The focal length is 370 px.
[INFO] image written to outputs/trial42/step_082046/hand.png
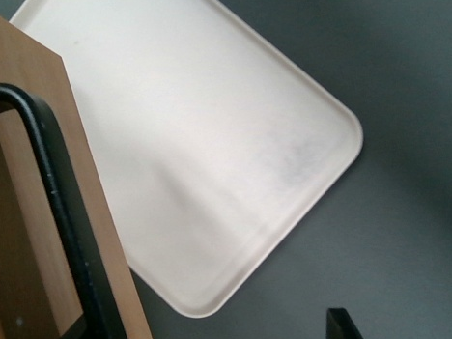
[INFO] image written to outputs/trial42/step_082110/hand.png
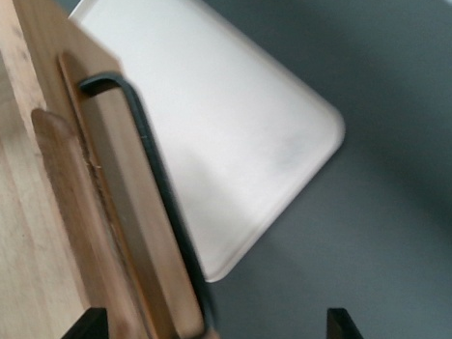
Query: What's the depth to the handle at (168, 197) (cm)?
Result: About 18.6 cm.
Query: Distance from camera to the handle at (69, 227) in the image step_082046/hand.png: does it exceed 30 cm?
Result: No.
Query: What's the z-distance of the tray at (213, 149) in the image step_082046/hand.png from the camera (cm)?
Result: About 39.2 cm.
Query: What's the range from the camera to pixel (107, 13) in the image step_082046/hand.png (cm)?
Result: About 41.5 cm.
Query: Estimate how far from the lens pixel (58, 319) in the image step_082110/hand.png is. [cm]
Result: About 26.6 cm.
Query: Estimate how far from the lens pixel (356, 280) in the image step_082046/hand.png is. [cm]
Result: About 36.7 cm.
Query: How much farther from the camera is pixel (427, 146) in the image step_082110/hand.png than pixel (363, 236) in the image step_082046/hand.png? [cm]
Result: 6.4 cm.
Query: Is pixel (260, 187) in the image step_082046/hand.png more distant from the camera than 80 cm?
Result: No.
